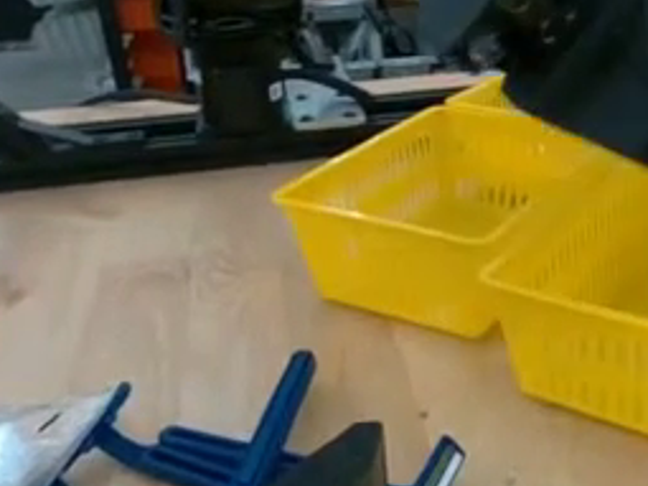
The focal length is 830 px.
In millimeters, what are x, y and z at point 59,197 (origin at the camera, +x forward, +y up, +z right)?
(569, 28, -166)

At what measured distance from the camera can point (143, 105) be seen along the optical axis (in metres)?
0.68

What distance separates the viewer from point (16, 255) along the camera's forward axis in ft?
1.61

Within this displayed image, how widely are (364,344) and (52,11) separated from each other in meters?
2.48

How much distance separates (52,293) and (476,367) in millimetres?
227

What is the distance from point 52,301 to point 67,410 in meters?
0.15

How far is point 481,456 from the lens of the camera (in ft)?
0.95

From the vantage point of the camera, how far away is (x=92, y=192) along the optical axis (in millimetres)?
568

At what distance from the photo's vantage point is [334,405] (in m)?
0.33

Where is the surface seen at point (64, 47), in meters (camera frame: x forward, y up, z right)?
(2.656, 0.574, -0.750)

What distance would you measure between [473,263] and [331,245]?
7.3 cm

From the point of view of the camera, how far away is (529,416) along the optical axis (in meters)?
0.31

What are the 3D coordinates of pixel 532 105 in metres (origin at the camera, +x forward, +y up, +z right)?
(0.293, 0.049, 0.076)

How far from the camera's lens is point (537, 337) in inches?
11.61

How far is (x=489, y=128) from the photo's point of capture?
1.514ft

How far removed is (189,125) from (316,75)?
9.6cm

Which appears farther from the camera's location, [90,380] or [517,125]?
[517,125]

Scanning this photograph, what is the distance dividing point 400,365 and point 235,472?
0.10 meters

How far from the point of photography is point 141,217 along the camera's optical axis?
52.2 centimetres

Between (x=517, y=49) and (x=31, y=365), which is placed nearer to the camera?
(x=517, y=49)

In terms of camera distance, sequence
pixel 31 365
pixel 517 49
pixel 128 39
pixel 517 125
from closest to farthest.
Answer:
pixel 517 49
pixel 31 365
pixel 517 125
pixel 128 39

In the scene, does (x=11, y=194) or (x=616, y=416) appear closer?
(x=616, y=416)

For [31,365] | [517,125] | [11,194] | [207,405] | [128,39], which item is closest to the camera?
[207,405]
